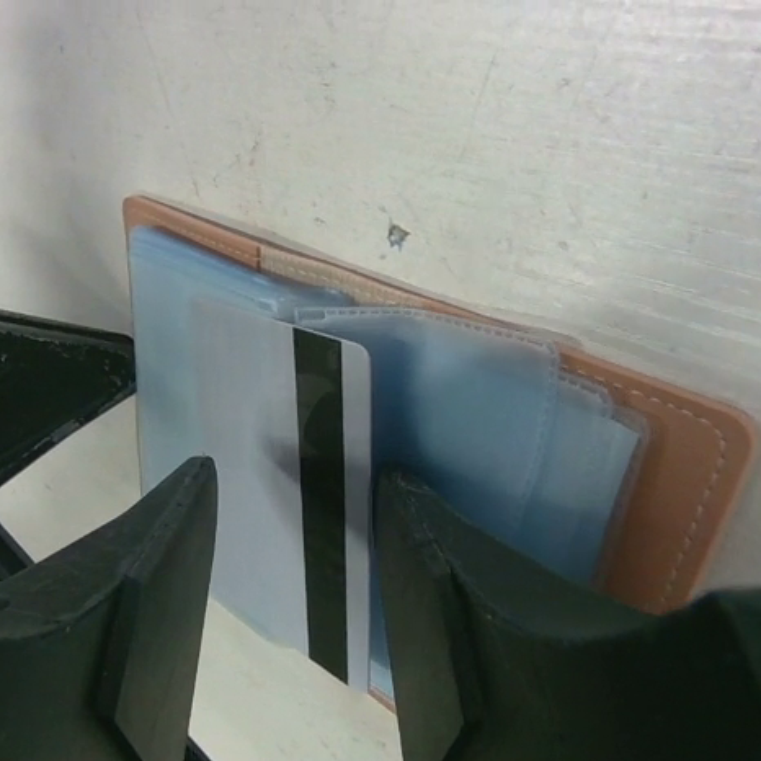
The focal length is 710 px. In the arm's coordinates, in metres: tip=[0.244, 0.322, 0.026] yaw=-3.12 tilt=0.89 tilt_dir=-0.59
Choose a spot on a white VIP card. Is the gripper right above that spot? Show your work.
White VIP card: at (281, 374)
Going straight down, the gripper lands at: (309, 469)
Error right in the picture ≈ -0.008 m
Error up in the picture ≈ 0.019 m
Picture right, in the arm's axes = (cos(yaw), sin(yaw)) = (cos(-3.12), sin(-3.12)) = (-1.000, -0.022)
Picture up, in the arm's axes = (-sin(yaw), cos(yaw)) = (0.022, -1.000)
Move = error right · picture right + error up · picture up = -0.008 · (-1.000, -0.022) + 0.019 · (0.022, -1.000) = (0.008, -0.019) m
Target = tip + move = (0.244, 0.322) + (0.008, -0.019) = (0.252, 0.303) m
Length of the move = √(0.008² + (-0.019)²) = 0.021 m
Lined up (within 0.02 m)? 0.021 ≥ 0.02, so no
